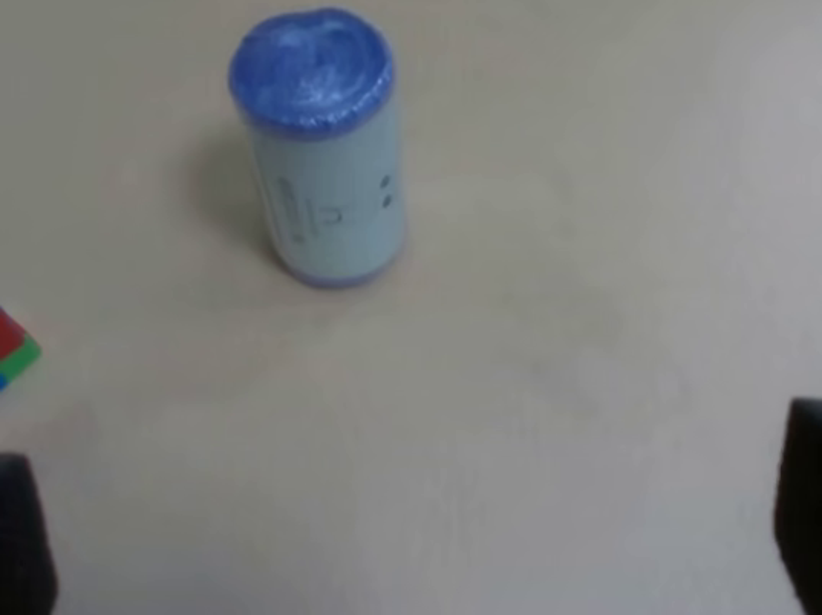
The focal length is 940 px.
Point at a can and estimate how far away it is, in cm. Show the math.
Position in the image: (325, 155)
Edges: (254, 156), (401, 140)
Size in the image = √((401 - 254)² + (156 - 140)²) = 148 px
Actual size ≈ 5.9 cm
Depth = focal length × actual size / size in the image = 940 × 5.9 / 148 = 37.5 cm
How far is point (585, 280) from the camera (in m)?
0.455
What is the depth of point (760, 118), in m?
0.521
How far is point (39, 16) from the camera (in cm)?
52.9
